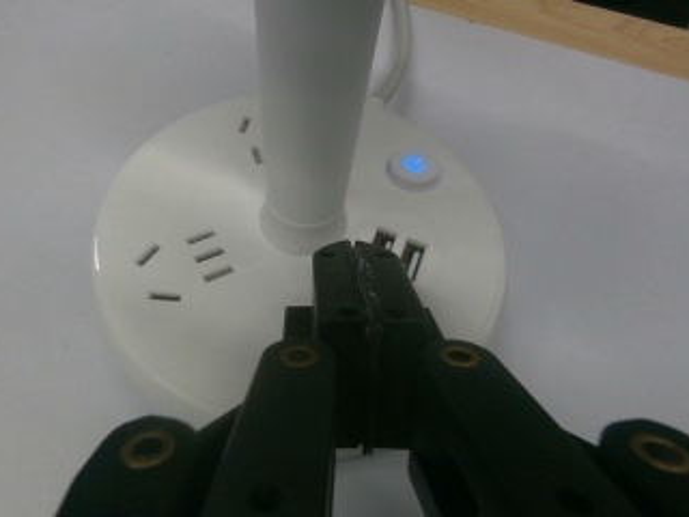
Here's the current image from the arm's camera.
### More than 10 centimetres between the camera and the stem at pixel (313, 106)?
no

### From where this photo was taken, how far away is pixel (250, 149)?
14.5 centimetres

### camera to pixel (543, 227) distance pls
18.6 centimetres

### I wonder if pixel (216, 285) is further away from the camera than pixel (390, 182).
no

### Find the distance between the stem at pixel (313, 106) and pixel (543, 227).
13.9 centimetres

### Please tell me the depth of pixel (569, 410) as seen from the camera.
14.7 centimetres

